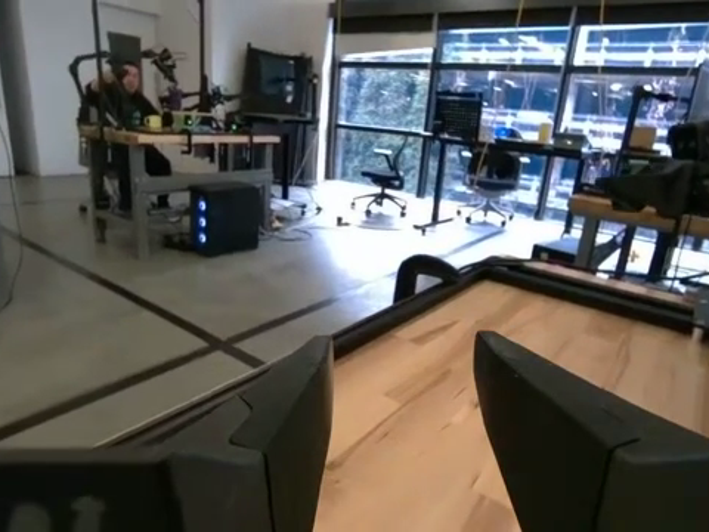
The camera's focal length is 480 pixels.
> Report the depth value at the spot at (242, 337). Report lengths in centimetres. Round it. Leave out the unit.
223
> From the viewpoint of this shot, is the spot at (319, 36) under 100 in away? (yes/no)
no
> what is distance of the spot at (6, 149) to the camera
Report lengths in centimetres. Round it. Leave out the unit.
465
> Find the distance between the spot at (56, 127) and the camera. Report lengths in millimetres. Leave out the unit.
4803
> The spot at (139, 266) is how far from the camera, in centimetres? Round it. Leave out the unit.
302
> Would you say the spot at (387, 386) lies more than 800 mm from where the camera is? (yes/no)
no
